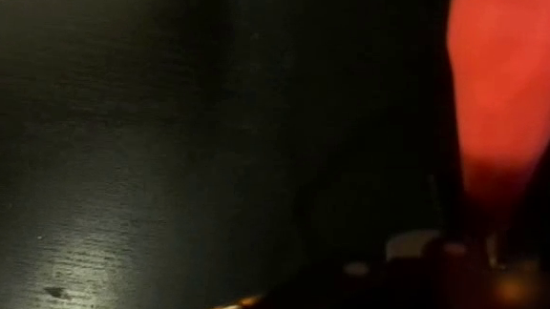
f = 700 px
### Depth of pixel (419, 206) from the viewer in cm? Digits only.
38.3

### Give me the direct distance from pixel (139, 135) to pixel (262, 65). I need it in cm. Digits only.
7.9

### Check whether the distance from the camera to pixel (156, 13) is below 50 cm.
Yes.

